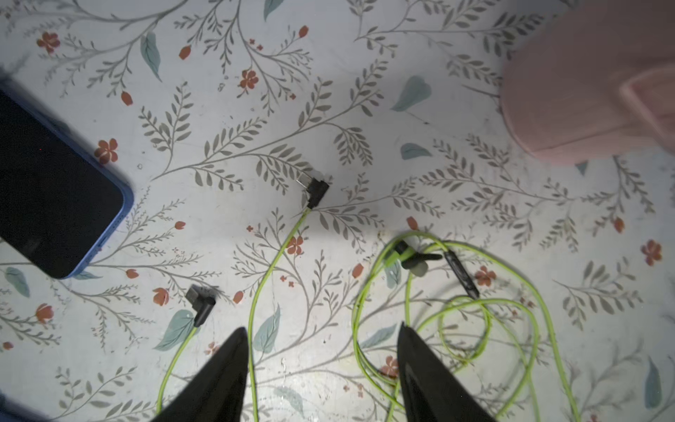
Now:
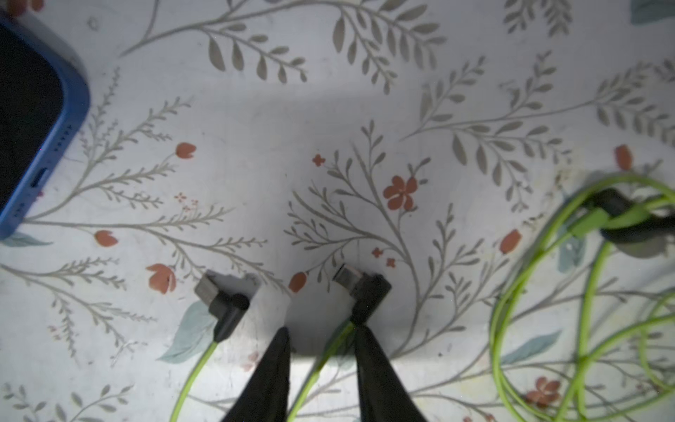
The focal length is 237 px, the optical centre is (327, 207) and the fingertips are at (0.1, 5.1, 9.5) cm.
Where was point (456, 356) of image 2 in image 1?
[334, 343]
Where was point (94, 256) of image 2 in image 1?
[124, 284]
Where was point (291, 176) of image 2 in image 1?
[235, 237]
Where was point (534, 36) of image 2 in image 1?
[355, 166]
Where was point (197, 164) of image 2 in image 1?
[185, 232]
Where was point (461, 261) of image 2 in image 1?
[331, 282]
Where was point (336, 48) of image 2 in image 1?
[258, 174]
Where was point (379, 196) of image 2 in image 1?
[283, 246]
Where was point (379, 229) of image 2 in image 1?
[283, 265]
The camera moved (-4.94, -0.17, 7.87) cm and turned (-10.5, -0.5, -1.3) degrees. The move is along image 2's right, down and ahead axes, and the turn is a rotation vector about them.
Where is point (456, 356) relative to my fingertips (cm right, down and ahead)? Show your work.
Same point in image 1: (334, 343)
Lens distortion: small
With the camera's turn undone = (334, 343) rotated by (10.5, 0.5, 1.3) degrees = (333, 290)
Parallax in x = 333 − 456 = -123 px
Pixels from centre = 333 − 327 = 6 px
Depth = (focal length × move right − pixels from centre × move ahead) / parallax = (237 × (-4.94) − 6 × 7.87) / (-123) = (-1170.78 − 47.22) / (-123) = -1218 / (-123) = 9.9 cm
Right of the camera ≈ 5.4 cm
Down from the camera ≈ 5.8 cm
From the fingertips = (right, down, depth) − fingertips = (5.4, 5.8, 9.9) − (0.1, 5.1, 9.5) = (5.3, 0.7, 0.4) cm
Between the fingers? no
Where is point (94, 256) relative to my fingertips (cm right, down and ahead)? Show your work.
Same point in image 1: (124, 284)
Lens distortion: small
With the camera's turn undone = (124, 284) rotated by (10.5, 0.5, 1.3) degrees = (134, 234)
Parallax in x = 134 − 94 = 40 px
Pixels from centre = 134 − 327 = -193 px
Depth = (focal length × move right − pixels from centre × move ahead) / parallax = (237 × (-4.94) − (-193) × 7.87) / 40 = (-1170.78 − (-1518.91)) / 40 = 348.13 / 40 = 8.7 cm
Right of the camera = (x − centre x) × depth / focal length = (94 − 327) × 8.7 / 237 = -8.6 cm
Down from the camera = (y − centre y) × depth / focal length = (256 − 207) × 8.7 / 237 = 1.8 cm
From the fingertips = (right, down, depth) − fingertips = (-8.6, 1.8, 8.7) − (0.1, 5.1, 9.5) = (-8.7, -3.3, -0.8) cm
Between the fingers? no
